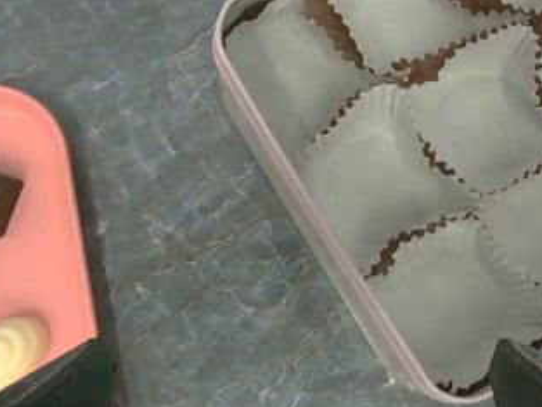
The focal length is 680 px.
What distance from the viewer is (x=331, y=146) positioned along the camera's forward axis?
31.6cm

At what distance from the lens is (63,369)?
12.5 cm

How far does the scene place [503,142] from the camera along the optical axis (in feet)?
1.044

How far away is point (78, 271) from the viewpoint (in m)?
0.299

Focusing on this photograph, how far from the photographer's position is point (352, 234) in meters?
0.308

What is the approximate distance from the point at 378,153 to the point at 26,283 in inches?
6.60

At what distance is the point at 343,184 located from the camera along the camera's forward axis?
1.028ft

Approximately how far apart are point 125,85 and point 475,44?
0.164 metres

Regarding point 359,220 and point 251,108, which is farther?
point 359,220

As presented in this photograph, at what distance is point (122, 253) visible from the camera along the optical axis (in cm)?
30.5

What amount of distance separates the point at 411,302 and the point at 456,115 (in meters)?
0.091

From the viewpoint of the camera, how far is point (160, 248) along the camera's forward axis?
0.305 meters

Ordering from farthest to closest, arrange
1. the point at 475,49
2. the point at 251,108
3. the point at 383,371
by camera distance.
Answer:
the point at 475,49, the point at 383,371, the point at 251,108

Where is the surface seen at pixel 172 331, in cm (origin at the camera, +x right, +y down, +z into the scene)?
(-4.3, 5.7, 29.8)

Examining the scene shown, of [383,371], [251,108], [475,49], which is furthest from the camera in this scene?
[475,49]

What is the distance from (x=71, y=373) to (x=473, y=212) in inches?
8.98

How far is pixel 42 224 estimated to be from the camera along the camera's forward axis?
30.4 cm

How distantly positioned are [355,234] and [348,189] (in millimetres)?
21

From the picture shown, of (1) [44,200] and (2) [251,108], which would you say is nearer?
(2) [251,108]

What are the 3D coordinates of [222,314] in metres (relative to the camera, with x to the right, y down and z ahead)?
(-0.021, 0.050, 0.300)

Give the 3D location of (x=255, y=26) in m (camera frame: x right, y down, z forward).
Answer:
(-0.007, -0.082, 0.327)

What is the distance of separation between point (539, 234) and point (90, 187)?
206 millimetres
